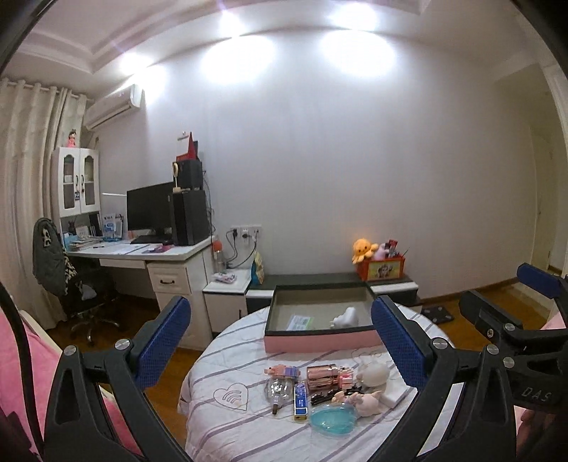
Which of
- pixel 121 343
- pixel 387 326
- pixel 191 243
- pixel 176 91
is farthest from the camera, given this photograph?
pixel 176 91

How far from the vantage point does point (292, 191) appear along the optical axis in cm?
156.3

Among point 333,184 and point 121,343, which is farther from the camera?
point 333,184

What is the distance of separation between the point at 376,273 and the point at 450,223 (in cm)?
89.3

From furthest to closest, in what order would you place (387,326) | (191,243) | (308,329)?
(191,243) → (308,329) → (387,326)

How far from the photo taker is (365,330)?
0.392m

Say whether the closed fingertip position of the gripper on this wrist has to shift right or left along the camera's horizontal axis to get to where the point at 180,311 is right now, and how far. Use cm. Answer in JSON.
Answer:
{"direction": "left", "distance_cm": 4.8}

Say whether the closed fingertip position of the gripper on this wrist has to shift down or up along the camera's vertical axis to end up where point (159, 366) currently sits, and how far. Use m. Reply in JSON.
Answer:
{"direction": "down", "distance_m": 0.020}

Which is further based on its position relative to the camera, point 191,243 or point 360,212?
point 360,212

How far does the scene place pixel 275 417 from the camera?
0.814 ft

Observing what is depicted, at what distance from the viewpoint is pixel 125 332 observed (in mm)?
1388

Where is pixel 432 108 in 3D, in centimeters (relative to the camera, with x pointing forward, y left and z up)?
(131.4, -134.2, 109.0)

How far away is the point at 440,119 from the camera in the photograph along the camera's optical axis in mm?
1322

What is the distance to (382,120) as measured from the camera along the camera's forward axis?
1.399m

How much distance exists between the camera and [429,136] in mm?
1368

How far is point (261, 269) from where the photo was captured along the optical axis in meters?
1.558

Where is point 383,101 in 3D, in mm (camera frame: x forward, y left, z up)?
(1368, -838, 1064)

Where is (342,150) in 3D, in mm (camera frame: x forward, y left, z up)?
(1476, -463, 615)

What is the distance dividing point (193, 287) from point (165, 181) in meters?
0.977

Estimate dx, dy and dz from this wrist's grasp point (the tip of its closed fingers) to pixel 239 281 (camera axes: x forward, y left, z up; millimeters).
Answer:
(1338, 274, -292)

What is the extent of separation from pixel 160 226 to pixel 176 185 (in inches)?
16.45

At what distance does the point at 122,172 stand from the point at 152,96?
79.7 cm

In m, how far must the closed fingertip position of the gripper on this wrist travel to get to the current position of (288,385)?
0.280

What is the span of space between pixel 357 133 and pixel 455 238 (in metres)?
1.270

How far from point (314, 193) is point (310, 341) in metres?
1.268

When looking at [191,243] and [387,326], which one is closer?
[387,326]

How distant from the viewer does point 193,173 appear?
1379 millimetres
